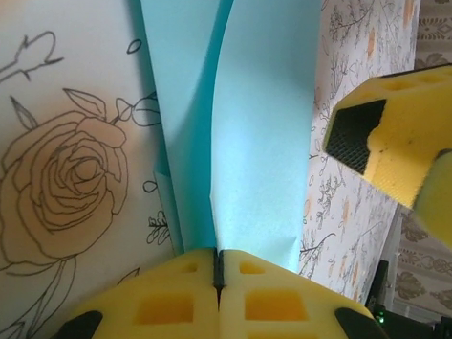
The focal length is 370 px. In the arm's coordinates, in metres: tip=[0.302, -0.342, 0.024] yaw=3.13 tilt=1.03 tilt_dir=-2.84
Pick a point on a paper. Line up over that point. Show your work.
Paper: at (227, 149)
Spot straight below the gripper: (188, 258)
Offset right in the image ~ 0.009 m
Offset up in the image ~ 0.029 m
Image right, in the arm's axes = (cos(yaw), sin(yaw)) = (cos(3.13), sin(3.13)) = (-1.000, 0.012)
Image up, in the arm's axes = (-sin(yaw), cos(yaw)) = (-0.012, -1.000)
Move = offset right * image right + offset up * image up = 0.009 * (-1.000, 0.012) + 0.029 * (-0.012, -1.000) = (-0.009, -0.029) m
Target = tip + move = (0.302, -0.342) + (-0.009, -0.029) = (0.293, -0.371) m
Distance to move = sqrt((-0.009)**2 + (-0.029)**2) = 0.030 m
Lined up before the move (within 0.02 m)? 0.030 >= 0.02, so no
